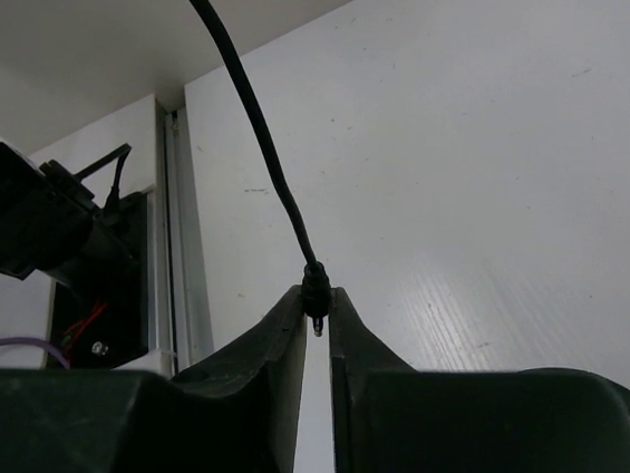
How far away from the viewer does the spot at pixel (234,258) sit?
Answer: approx. 390 millimeters
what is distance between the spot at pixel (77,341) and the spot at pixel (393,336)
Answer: approx. 277 millimeters
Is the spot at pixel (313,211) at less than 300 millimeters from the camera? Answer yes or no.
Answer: no
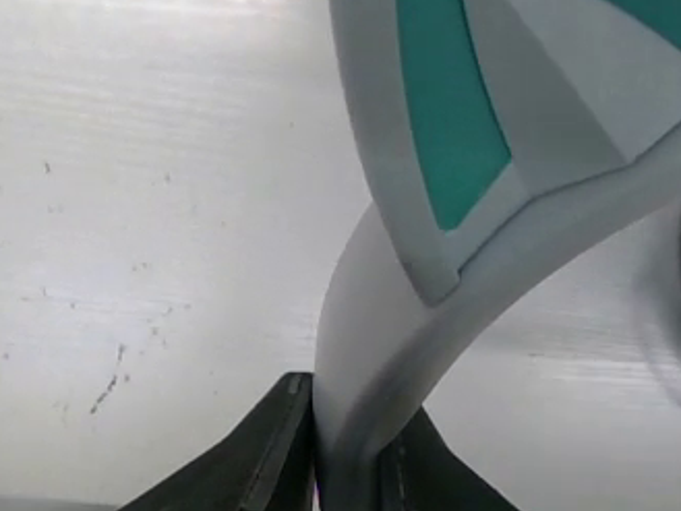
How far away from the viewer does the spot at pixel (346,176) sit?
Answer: approx. 370 millimeters
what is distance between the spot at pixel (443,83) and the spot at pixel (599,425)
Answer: approx. 368 millimeters
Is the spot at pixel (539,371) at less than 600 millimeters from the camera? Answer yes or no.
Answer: yes
